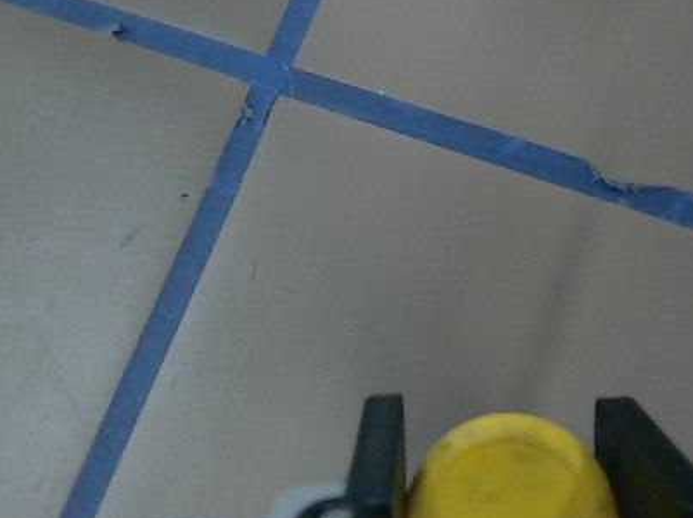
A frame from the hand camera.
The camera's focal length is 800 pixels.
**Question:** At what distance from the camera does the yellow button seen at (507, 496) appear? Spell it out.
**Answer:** one hundred thirty-four millimetres

